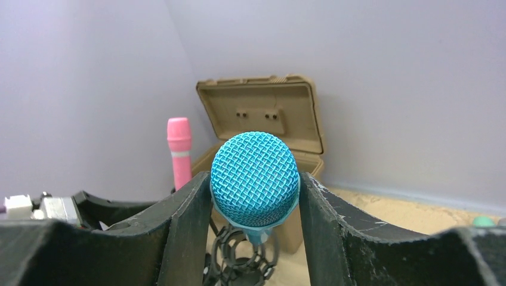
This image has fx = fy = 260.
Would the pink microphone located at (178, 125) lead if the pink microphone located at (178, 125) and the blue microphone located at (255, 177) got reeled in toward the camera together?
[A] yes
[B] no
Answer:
B
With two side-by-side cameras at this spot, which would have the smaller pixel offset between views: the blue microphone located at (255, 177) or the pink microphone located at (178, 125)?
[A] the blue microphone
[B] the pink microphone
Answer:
B
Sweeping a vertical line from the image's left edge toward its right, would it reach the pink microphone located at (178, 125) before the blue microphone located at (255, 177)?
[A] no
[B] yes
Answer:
B
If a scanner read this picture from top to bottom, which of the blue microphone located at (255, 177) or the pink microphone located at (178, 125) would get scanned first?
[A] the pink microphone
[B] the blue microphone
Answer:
A
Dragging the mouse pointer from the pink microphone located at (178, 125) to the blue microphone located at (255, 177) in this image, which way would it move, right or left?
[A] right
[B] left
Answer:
A
